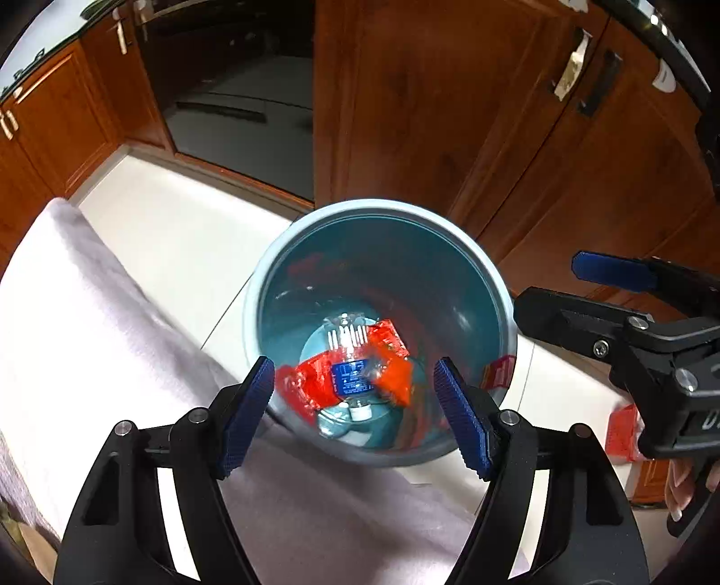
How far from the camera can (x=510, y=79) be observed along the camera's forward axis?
0.736ft

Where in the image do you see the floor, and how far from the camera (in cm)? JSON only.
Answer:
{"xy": [181, 233], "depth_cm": 73.3}

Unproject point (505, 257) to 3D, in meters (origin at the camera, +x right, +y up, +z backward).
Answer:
(0.305, 0.069, -0.488)

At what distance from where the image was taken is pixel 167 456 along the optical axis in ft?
0.19

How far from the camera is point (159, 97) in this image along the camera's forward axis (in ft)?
1.66

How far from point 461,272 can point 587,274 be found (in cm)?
15.4

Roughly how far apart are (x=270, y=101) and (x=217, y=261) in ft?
1.48

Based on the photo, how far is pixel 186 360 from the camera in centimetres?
18.3

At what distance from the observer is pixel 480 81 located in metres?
0.25

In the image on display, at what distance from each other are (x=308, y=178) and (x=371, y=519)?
61.6 cm

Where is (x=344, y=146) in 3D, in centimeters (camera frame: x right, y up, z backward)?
(-1.6, 27.0, -46.3)

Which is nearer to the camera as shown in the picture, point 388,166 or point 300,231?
point 300,231

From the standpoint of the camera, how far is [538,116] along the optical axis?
0.24 meters

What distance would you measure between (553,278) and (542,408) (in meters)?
0.40

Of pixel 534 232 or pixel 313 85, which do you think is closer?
pixel 313 85

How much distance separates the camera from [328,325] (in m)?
0.42

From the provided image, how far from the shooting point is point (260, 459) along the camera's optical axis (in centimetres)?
12.5

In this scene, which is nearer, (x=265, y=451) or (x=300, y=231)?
(x=265, y=451)
